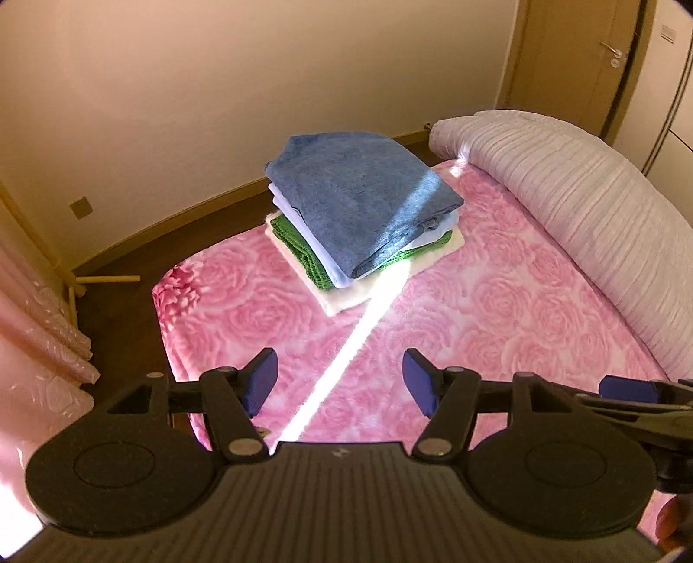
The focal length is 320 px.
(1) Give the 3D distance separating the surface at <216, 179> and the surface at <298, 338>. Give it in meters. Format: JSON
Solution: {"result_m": 1.354}
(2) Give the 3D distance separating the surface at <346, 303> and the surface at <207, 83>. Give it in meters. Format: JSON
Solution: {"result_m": 1.246}
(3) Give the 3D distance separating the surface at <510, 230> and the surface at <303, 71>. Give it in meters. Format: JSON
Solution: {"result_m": 1.316}
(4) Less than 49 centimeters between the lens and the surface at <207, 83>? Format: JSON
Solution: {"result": false}
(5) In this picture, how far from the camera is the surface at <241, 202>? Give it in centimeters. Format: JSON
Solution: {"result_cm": 167.1}
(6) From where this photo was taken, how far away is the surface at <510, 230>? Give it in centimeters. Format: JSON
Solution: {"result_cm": 65.5}
